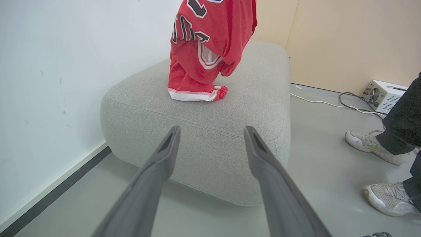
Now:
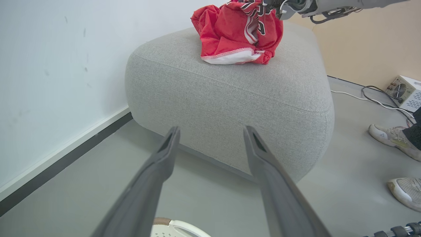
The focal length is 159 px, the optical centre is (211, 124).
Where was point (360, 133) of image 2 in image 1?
[337, 141]
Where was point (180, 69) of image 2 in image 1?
[145, 109]
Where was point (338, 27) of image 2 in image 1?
[309, 42]
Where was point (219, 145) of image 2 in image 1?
[188, 174]
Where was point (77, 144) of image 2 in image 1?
[60, 182]
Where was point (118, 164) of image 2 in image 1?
[100, 197]
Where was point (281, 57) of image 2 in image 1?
[239, 88]
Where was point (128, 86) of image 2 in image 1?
[102, 125]
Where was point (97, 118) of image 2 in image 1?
[78, 154]
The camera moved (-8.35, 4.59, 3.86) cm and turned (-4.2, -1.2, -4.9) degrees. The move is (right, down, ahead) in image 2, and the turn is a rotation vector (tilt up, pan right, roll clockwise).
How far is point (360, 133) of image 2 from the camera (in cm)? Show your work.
In image 1: (337, 141)
Lens distortion: too large to triangulate
Estimated depth ≈ 78.9 cm
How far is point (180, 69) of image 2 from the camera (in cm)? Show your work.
In image 1: (145, 109)
Lens distortion: small
Without the rotation = (145, 109) rotated by (4.2, 1.2, 4.9) degrees = (150, 92)
Disparity in x = 150 - 180 = -30 px
Pixels from centre = 150 - 211 = -61 px
Depth = (focal length · move right - pixels from centre · move ahead) / disparity = (159 · (-8.35) - (-61) · 3.86) / (-30) = (-1327.65 - (-235.46)) / (-30) = -1092.19 / (-30) = 36.4 cm
